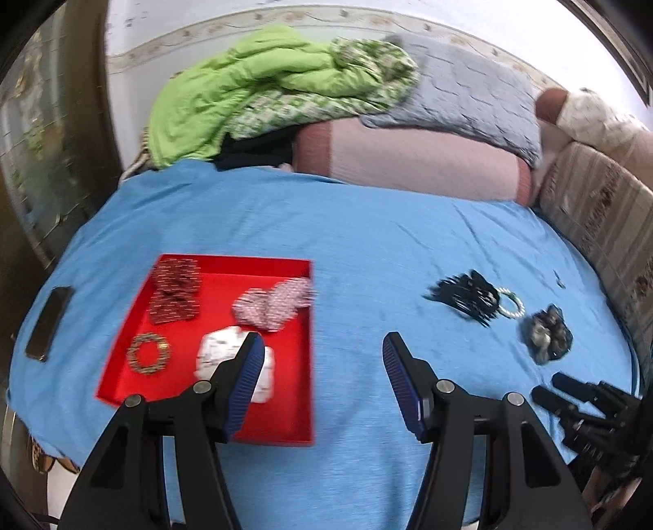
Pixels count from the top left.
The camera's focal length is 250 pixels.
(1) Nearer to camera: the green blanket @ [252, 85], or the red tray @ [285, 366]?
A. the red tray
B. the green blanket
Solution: A
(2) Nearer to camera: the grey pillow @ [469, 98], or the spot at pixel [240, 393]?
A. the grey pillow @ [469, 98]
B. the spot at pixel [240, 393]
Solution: B
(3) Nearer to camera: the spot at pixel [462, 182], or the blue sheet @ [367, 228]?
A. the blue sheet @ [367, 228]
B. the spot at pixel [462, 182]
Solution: A
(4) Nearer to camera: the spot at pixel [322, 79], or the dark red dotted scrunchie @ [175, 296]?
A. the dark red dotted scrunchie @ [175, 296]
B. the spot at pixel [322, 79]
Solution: A
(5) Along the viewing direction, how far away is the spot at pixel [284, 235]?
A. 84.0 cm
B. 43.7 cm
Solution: B
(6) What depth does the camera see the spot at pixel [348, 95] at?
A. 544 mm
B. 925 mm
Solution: A
